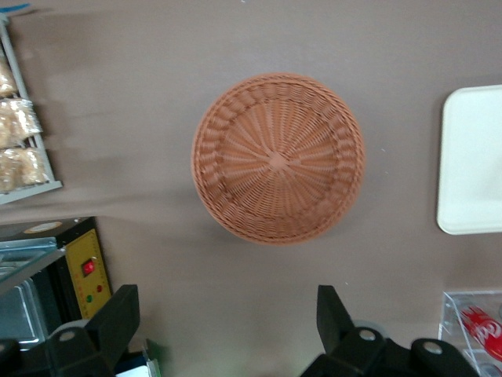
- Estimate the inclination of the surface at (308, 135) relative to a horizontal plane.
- About 2 deg
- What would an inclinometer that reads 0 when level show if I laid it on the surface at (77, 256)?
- About 88 deg
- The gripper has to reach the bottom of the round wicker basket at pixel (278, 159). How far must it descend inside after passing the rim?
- About 4.7 cm
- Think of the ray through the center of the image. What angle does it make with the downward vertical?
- About 13 deg
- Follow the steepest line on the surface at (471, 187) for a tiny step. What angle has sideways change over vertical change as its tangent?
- About 90 deg
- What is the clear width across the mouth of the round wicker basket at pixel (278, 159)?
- About 27.4 cm
